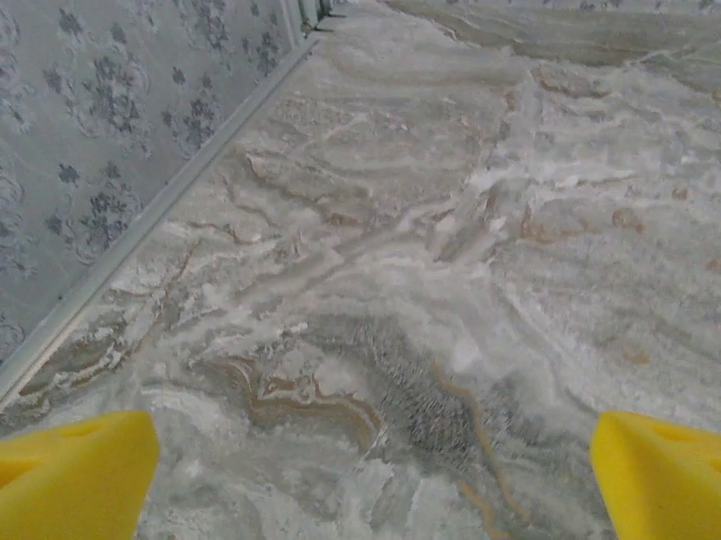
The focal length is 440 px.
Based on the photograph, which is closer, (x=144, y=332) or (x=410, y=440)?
(x=410, y=440)

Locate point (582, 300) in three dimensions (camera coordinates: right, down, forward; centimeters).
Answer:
(9.3, 1.3, 18.9)

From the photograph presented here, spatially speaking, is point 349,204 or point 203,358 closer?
point 203,358

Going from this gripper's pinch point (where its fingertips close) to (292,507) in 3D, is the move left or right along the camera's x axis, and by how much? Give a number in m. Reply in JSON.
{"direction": "left", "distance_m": 0.027}

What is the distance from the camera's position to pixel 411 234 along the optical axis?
0.737ft

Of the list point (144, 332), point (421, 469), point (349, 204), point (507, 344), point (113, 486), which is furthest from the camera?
point (349, 204)

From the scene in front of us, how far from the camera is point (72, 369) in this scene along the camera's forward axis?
20.0 centimetres

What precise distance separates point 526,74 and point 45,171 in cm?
31.3

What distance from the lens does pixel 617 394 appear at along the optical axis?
164mm

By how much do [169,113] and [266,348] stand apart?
0.777ft

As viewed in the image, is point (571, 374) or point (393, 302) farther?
point (393, 302)

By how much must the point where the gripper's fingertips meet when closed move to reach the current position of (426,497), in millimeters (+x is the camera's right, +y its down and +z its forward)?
(19, 43, 58)

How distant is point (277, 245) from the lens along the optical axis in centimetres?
23.1

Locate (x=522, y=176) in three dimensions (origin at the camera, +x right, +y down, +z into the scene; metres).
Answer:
(0.085, -0.052, 0.240)

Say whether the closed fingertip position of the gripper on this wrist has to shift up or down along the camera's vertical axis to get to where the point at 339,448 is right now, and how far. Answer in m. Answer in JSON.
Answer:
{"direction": "down", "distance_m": 0.031}

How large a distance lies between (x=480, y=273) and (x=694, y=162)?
0.137 metres

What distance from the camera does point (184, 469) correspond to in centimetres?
16.7

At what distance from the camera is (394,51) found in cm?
34.1

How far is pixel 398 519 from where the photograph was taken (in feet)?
0.486

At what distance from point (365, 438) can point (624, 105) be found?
24.9 cm

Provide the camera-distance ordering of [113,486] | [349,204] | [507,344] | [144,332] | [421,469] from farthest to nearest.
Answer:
[349,204], [144,332], [507,344], [421,469], [113,486]

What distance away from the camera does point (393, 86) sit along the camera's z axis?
0.310 m

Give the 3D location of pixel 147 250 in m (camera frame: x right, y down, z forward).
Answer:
(-0.120, -0.011, 0.240)

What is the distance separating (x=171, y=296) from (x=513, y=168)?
0.633 feet

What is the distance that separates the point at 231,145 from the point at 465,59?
0.589ft

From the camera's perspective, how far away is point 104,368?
198 mm

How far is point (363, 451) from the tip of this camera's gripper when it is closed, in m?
0.077
